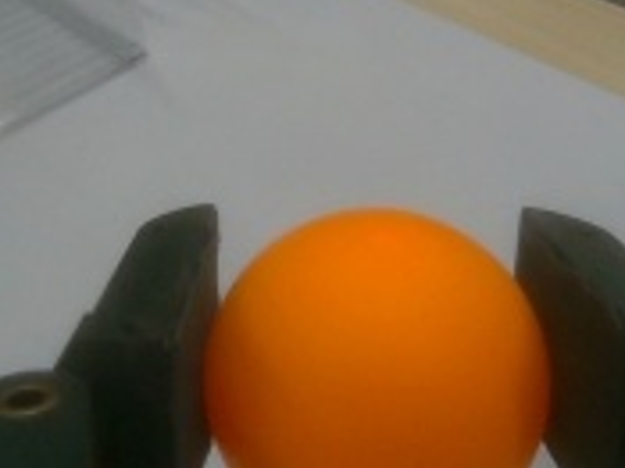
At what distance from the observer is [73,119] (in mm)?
306

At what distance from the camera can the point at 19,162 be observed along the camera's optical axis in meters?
0.289

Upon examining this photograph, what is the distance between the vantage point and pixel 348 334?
0.075 meters

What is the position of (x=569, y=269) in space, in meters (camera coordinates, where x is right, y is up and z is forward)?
(0.027, -0.004, 0.082)

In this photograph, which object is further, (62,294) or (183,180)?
(183,180)

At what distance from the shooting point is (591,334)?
0.252 ft

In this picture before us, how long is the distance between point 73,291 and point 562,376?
19.4 cm

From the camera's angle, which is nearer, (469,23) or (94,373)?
(94,373)

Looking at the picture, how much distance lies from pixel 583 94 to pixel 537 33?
8.1cm

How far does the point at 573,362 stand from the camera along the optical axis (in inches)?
3.18

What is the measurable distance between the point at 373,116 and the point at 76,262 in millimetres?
126

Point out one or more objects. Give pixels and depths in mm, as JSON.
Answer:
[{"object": "orange ball", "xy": [380, 380], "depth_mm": 74}]

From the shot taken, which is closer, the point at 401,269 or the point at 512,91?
the point at 401,269

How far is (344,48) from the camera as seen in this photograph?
13.25 inches

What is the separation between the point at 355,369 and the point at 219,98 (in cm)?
25.3

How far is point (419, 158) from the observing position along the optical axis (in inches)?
11.37

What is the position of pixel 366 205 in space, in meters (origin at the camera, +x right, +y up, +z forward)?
(0.019, 0.010, 0.273)

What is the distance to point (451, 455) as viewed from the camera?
0.244 feet
